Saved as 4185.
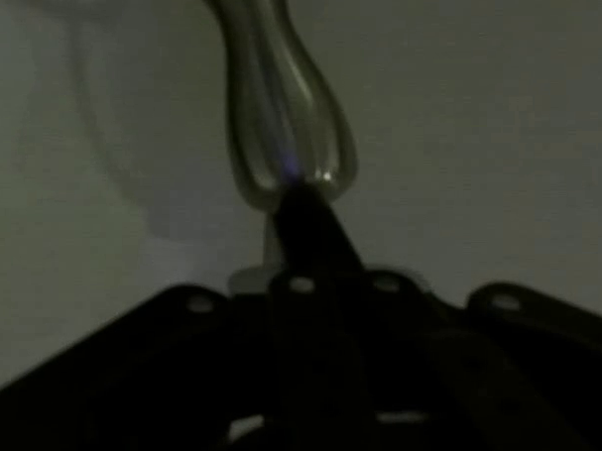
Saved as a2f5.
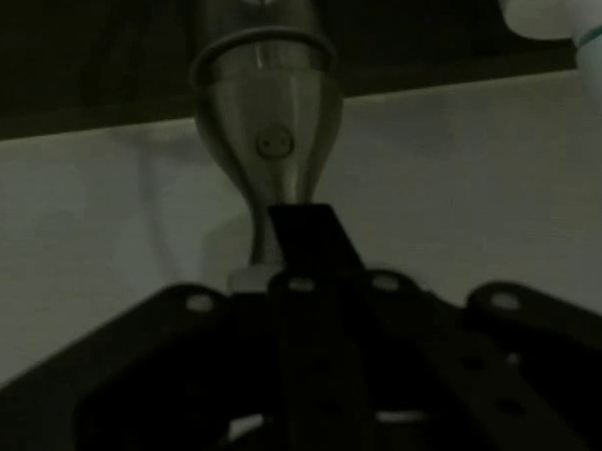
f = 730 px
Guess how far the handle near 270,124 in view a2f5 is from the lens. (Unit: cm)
Approximately 21.9 centimetres
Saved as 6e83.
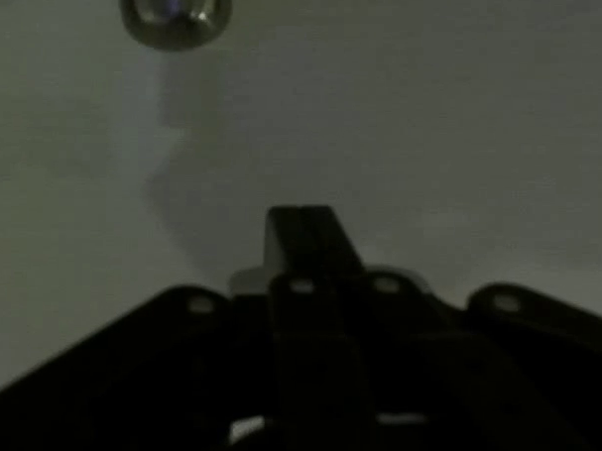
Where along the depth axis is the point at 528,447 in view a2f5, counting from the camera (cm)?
Approximately 8.7 centimetres
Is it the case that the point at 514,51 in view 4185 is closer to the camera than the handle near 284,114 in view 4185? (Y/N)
N
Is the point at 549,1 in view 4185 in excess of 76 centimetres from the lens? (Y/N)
N
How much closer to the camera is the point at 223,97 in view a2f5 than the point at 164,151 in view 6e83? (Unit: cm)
9.6 centimetres
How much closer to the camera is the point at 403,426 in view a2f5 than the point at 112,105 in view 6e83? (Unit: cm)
21.4 centimetres
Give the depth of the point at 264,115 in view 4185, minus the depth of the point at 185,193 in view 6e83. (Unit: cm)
-15.6 centimetres
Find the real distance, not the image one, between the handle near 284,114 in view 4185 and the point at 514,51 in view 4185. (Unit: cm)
Approximately 17.4 centimetres
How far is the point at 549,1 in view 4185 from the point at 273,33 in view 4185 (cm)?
Approximately 18.3 centimetres
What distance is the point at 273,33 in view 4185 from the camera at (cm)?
Approximately 17.3 centimetres
